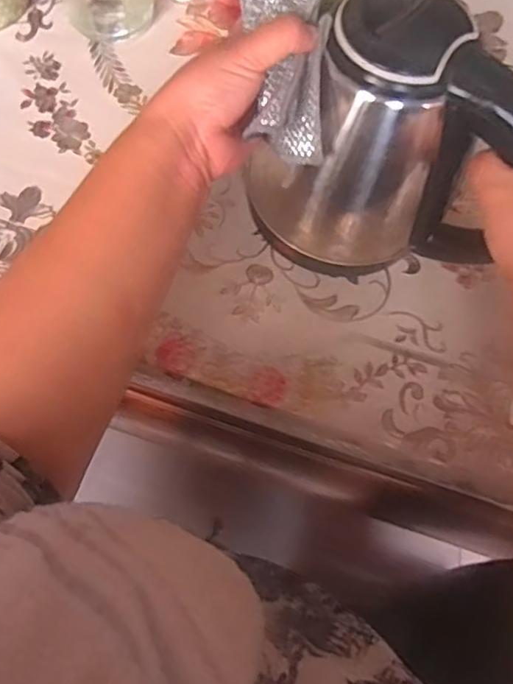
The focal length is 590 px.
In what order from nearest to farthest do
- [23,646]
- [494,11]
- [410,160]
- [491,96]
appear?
[23,646]
[491,96]
[410,160]
[494,11]

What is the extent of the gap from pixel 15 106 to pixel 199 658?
1.563 ft

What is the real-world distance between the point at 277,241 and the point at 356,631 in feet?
0.906

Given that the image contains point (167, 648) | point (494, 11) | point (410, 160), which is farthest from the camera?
point (494, 11)

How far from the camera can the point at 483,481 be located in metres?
0.464

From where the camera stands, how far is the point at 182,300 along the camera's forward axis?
46.7 cm

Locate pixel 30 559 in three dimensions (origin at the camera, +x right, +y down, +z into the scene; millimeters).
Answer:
(-85, 81, 223)

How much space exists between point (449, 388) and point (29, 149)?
40.3cm

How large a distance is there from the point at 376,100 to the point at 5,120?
33.7 centimetres

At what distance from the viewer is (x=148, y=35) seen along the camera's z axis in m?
0.557

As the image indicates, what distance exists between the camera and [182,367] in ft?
1.474

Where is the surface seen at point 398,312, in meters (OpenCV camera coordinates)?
(0.111, -0.025, 0.483)

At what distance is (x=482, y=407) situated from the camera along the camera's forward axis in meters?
0.465

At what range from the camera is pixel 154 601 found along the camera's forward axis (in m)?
0.242

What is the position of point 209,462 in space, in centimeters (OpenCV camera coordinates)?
(-7.4, 18.0, 92.0)

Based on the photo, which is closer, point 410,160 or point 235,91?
point 235,91

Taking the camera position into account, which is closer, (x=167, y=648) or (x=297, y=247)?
(x=167, y=648)

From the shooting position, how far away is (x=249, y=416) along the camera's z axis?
46.3 cm

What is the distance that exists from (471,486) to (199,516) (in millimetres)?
551

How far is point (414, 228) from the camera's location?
44.8cm

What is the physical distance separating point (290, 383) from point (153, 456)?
53.3cm

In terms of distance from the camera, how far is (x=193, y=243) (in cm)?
48.2

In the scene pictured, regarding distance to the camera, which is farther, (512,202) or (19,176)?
(19,176)
